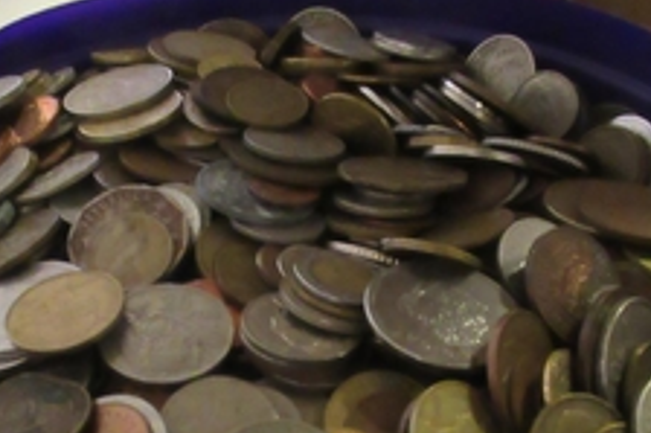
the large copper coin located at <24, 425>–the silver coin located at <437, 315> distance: 0.084 m
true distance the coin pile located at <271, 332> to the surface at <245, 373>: 0.011 m
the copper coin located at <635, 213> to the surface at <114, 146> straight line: 0.118 m
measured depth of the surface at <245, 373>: 0.331 m
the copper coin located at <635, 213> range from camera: 0.330 m
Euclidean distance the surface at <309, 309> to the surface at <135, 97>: 0.073 m
